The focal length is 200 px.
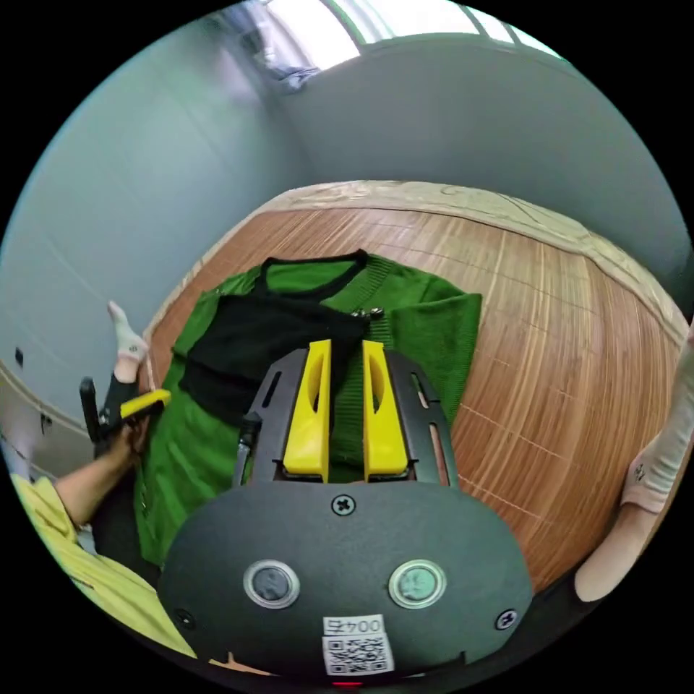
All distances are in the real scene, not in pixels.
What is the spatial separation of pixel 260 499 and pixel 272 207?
0.93 m

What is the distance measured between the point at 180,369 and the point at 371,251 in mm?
487

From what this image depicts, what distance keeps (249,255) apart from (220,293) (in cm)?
15.4

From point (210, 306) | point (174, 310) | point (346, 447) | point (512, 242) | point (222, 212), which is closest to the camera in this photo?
point (346, 447)

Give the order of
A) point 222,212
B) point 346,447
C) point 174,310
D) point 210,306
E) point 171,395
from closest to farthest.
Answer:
point 346,447
point 171,395
point 210,306
point 174,310
point 222,212

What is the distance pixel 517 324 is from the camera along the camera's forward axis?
191mm

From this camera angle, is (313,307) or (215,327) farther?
(215,327)

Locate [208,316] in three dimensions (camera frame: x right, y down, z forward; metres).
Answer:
(-0.340, -0.086, 0.415)

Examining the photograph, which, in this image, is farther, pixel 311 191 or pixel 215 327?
pixel 311 191

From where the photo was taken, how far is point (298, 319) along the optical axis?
29.1 cm

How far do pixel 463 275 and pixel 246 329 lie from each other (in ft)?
1.17

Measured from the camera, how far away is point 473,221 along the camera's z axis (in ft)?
0.94

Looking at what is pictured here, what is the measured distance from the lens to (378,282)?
0.28 metres

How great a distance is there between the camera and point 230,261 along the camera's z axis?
0.55 m

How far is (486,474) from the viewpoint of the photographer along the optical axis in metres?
0.14

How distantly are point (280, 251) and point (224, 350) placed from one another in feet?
0.91

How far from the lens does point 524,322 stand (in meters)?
0.19

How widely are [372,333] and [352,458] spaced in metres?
0.14

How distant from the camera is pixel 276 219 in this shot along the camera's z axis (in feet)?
1.90

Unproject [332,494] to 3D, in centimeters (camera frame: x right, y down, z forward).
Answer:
(-0.5, 3.9, 4.7)

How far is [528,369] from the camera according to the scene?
0.548 ft

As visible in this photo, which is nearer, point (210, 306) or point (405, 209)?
point (405, 209)

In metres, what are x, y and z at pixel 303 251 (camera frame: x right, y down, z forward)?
(-0.100, -0.218, 0.404)
